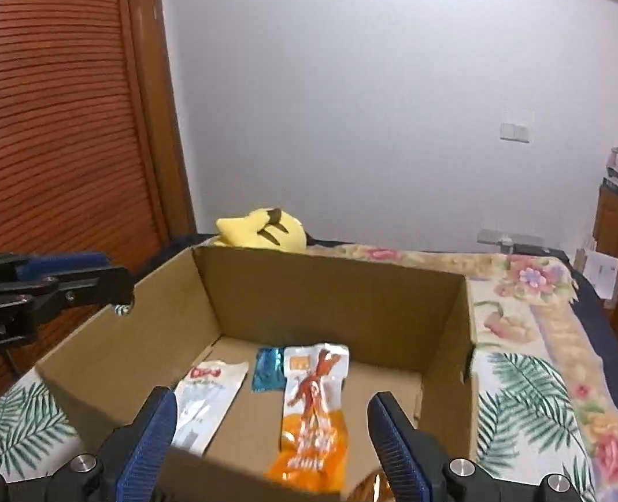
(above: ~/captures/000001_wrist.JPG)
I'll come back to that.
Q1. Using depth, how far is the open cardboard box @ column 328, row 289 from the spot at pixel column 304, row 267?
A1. 3.3cm.

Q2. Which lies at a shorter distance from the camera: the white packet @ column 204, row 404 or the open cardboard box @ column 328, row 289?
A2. The white packet.

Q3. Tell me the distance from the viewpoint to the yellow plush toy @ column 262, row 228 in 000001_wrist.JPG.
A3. 108.0cm.

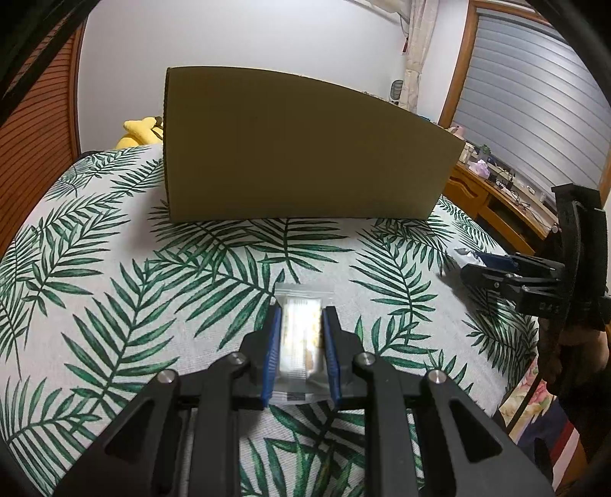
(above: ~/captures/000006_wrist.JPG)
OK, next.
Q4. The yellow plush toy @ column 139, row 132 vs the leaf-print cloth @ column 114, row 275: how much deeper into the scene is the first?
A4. 47.6cm.

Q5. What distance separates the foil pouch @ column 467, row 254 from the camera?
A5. 20.2cm.

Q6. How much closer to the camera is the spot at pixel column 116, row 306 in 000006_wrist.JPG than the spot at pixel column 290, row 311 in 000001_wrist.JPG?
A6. 28.5cm.

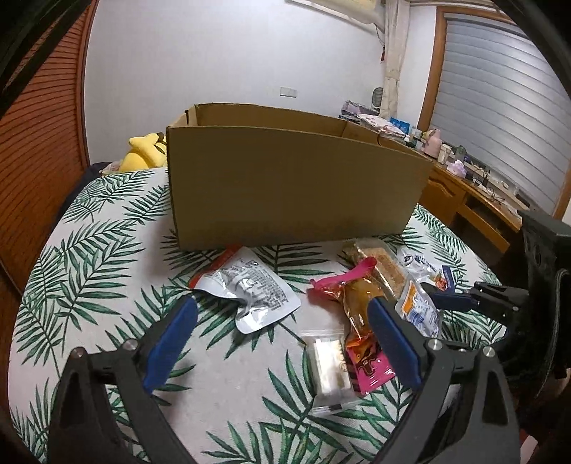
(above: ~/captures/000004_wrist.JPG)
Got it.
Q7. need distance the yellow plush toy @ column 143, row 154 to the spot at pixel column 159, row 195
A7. 60.2cm.

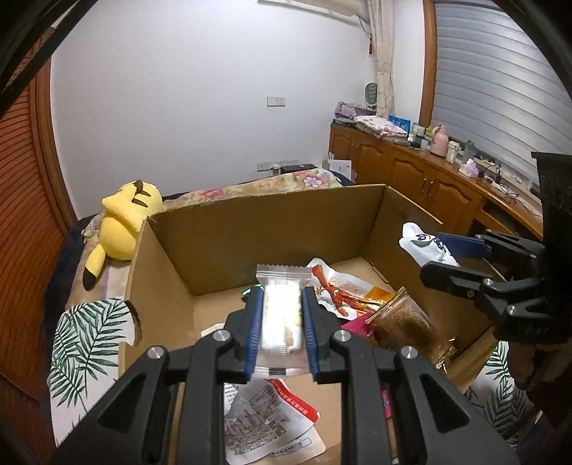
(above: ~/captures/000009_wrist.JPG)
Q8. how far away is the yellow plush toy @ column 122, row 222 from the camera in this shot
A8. 58.1cm.

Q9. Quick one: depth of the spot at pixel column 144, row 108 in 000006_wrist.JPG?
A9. 124.8cm.

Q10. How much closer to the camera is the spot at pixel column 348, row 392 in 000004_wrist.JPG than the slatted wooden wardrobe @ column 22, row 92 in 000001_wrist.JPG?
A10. 49.9cm.

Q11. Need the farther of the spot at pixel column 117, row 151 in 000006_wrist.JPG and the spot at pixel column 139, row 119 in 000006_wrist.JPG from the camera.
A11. The spot at pixel column 139, row 119 in 000006_wrist.JPG.

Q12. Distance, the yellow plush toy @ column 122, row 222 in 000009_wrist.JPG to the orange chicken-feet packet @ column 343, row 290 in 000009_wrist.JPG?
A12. 69.6cm.

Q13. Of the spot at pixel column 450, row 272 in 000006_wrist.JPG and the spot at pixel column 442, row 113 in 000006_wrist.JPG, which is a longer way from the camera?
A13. The spot at pixel column 442, row 113 in 000006_wrist.JPG.

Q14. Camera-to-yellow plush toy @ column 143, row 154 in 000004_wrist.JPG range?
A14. 68.6cm.

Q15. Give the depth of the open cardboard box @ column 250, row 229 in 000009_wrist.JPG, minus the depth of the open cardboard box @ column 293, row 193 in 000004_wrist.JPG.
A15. 4.2cm.

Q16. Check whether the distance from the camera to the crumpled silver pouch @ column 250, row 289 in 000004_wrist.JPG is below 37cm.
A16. Yep.

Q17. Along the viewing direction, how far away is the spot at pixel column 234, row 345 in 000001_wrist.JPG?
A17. 42.2cm.

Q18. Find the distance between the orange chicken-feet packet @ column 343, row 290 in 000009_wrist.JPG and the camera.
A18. 26.5cm.

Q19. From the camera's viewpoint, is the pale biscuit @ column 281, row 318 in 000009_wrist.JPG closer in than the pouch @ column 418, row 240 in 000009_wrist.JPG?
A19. Yep.

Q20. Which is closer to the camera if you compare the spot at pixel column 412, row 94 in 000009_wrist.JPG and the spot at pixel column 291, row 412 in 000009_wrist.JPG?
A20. The spot at pixel column 291, row 412 in 000009_wrist.JPG.

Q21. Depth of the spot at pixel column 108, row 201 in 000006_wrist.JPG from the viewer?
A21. 17.4cm.

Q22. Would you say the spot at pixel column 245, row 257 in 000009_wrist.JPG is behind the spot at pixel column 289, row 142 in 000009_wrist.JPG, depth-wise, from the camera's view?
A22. Nope.

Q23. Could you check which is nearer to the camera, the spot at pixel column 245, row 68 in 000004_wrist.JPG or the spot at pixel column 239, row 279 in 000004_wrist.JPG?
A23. The spot at pixel column 239, row 279 in 000004_wrist.JPG.

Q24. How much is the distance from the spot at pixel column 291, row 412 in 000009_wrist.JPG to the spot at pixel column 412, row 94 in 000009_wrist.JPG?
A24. 214.3cm.

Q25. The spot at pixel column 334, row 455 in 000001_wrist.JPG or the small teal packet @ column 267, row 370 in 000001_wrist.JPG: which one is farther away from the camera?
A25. The small teal packet @ column 267, row 370 in 000001_wrist.JPG.

